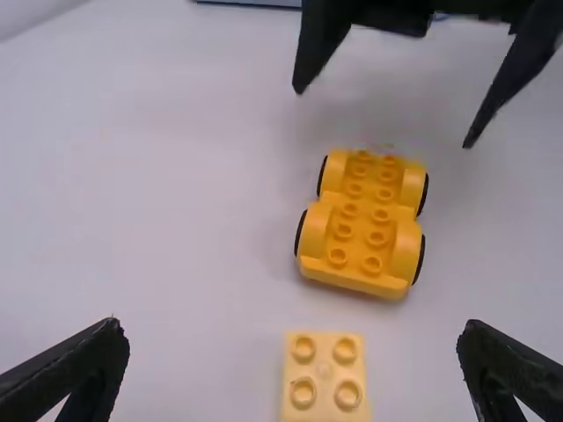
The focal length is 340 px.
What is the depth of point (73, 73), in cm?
34.8
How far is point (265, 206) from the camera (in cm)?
21.8
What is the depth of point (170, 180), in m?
0.235
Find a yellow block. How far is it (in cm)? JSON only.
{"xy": [325, 367], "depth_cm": 12.9}
